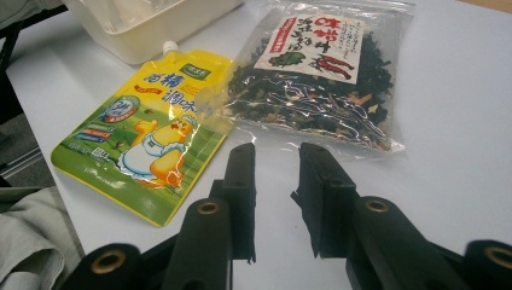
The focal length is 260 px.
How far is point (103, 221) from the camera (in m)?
0.217
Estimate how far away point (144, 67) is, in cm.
31.5
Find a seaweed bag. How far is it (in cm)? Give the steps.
Location: (309, 86)
Edge pixels: (234, 65), (394, 76)
Apparent size = √((394 - 234)² + (76 - 65)²) = 160 px
Real size ≈ 16.1 cm
Distance = focal length · real size / apparent size = 260 · 16.1 / 160 = 26.2 cm
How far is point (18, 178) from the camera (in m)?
1.145
